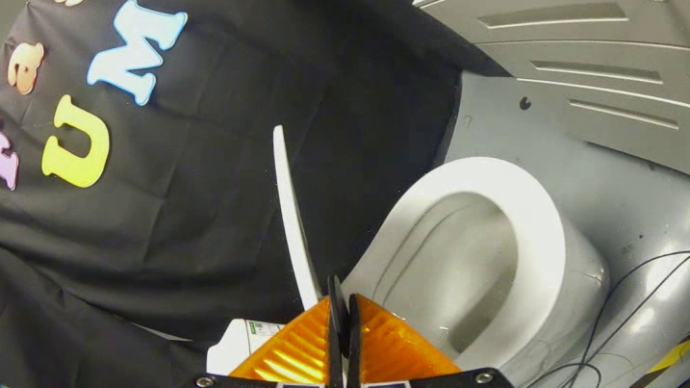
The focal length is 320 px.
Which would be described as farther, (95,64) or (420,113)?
(420,113)

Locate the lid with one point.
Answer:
(290,212)

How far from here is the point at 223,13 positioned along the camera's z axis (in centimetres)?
85.6

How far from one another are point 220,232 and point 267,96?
555 mm

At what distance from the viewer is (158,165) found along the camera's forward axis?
0.91 meters

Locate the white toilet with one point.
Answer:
(562, 261)

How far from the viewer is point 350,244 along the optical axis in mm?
1213

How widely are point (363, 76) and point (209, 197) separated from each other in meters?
0.74

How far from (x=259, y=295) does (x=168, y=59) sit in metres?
1.02

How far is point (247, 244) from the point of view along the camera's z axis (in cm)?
107.3

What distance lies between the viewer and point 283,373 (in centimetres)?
9.0

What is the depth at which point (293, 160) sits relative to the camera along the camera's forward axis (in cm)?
106.5

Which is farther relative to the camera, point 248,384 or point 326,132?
point 326,132

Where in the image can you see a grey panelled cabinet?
(583, 29)

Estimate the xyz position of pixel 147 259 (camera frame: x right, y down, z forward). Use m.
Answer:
(-0.694, 0.282, 0.942)

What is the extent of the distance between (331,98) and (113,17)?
90.4 centimetres

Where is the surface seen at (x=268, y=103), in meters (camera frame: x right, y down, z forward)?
(-0.258, -0.342, 0.989)

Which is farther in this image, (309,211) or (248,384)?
(309,211)

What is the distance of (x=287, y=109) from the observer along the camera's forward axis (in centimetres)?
101.7

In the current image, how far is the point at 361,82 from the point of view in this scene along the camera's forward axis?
108.6 cm
